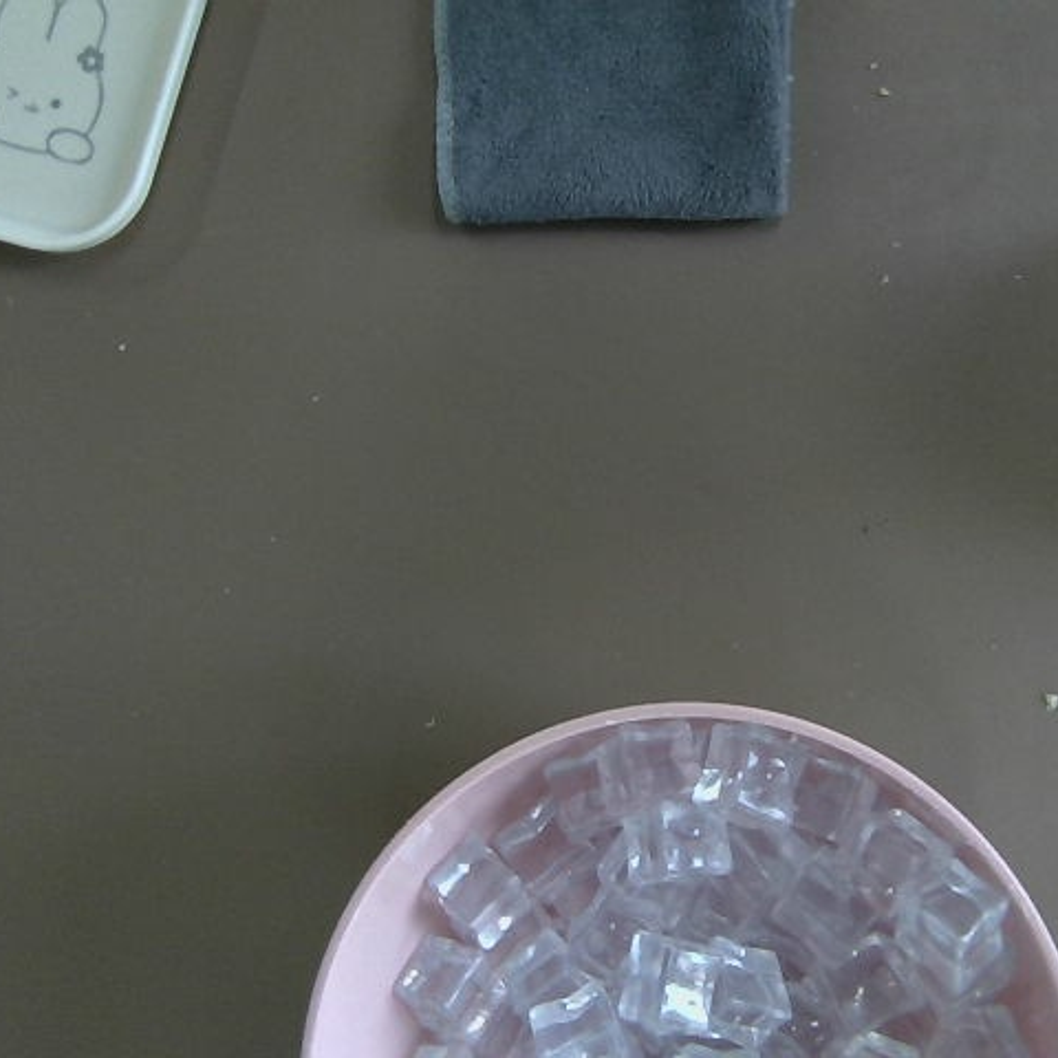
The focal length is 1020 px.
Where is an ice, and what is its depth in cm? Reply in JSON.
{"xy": [576, 1026], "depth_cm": 30.1}
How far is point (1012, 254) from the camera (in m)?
0.359
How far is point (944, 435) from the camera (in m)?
0.357
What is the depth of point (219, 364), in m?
0.370
